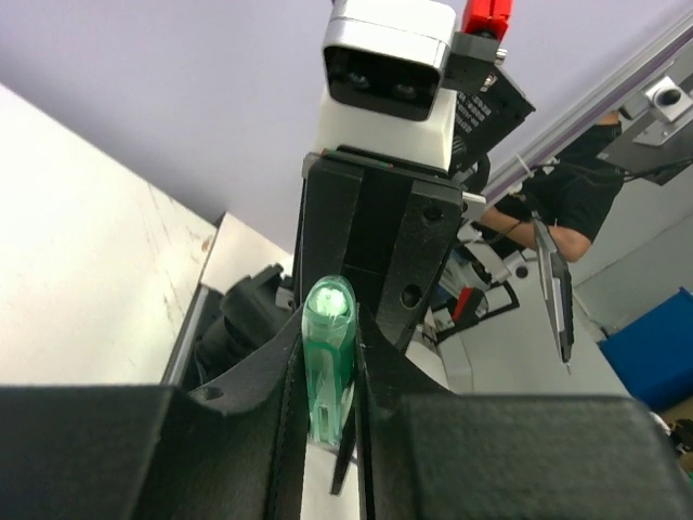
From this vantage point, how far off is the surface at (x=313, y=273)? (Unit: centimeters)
17.1 cm

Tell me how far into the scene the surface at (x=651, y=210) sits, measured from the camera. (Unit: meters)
2.673 m

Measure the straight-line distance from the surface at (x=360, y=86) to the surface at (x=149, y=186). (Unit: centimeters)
59.6 cm

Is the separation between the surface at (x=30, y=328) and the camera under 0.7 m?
yep

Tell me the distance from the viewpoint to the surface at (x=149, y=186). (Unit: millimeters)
656 mm

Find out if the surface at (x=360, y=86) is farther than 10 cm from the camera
yep

